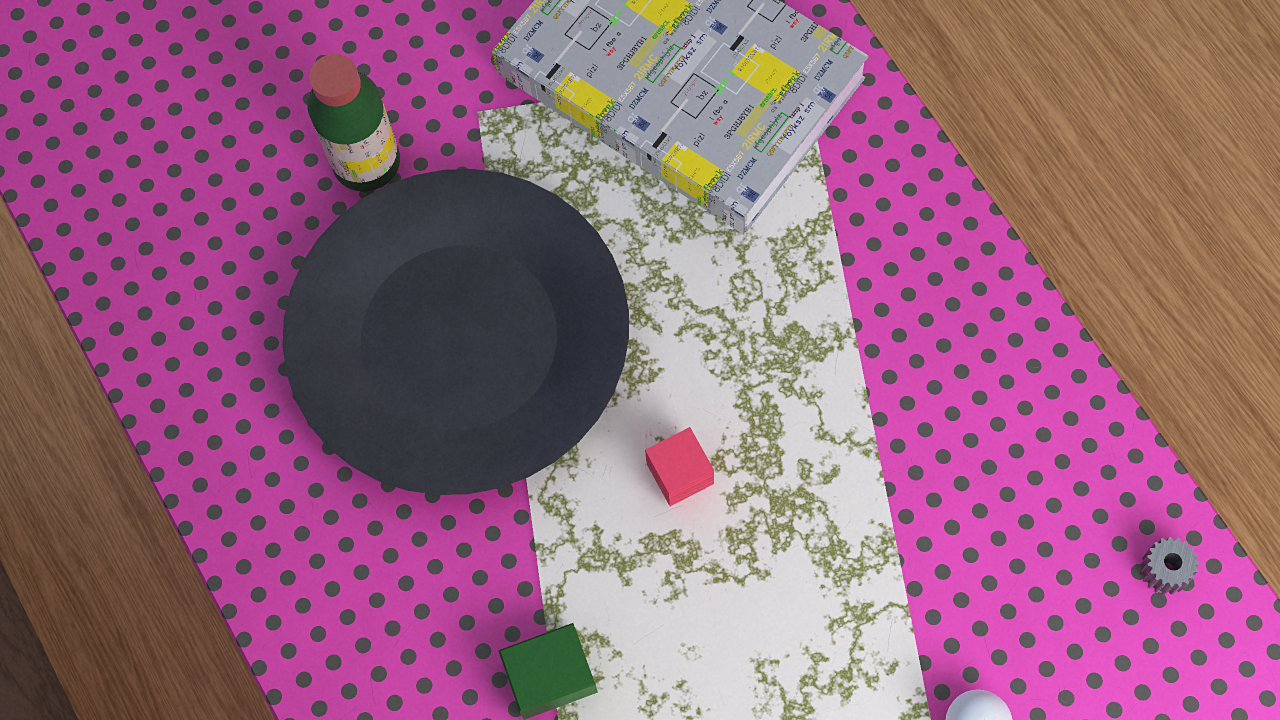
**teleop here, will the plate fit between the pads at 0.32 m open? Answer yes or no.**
yes

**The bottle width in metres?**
~0.05 m

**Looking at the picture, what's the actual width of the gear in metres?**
~0.03 m

